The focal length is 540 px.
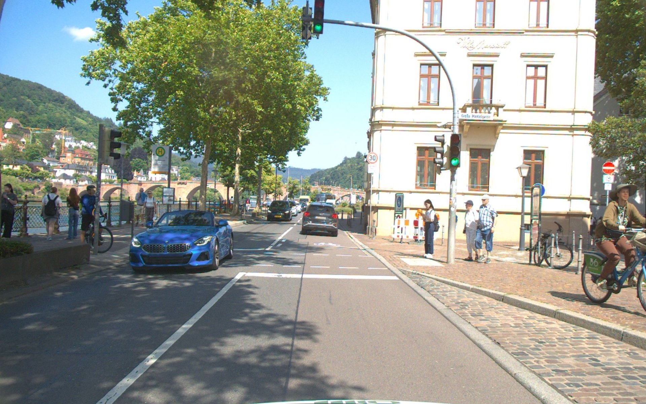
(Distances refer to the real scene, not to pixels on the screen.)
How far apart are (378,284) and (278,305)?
9.52ft

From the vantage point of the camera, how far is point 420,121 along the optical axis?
92.7 ft

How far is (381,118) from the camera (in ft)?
93.5

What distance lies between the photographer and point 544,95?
27714 mm

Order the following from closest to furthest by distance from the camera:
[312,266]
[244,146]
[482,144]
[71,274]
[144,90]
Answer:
[71,274]
[312,266]
[482,144]
[144,90]
[244,146]

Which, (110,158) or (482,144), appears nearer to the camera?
(110,158)

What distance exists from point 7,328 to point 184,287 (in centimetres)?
340

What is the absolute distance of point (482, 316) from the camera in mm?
7358

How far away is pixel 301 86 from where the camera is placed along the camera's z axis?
3813cm

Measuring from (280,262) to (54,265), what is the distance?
205 inches

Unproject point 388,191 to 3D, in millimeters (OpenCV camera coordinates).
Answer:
(3127, -352, 28368)

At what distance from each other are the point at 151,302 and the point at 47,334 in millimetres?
2046

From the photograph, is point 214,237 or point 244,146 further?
point 244,146

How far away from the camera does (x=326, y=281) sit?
10.7 m

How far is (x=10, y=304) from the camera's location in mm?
8281

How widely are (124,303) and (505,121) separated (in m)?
22.7

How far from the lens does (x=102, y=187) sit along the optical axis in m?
14.5

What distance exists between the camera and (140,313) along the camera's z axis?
736cm

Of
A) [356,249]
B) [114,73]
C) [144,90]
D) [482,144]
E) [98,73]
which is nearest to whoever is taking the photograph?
[356,249]

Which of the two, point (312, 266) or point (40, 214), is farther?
point (40, 214)

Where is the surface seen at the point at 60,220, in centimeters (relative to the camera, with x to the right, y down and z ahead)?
(-855, 64, 1731)

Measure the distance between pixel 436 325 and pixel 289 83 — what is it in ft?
83.5

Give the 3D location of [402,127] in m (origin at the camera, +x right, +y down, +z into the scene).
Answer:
(3.89, -3.54, 28.38)
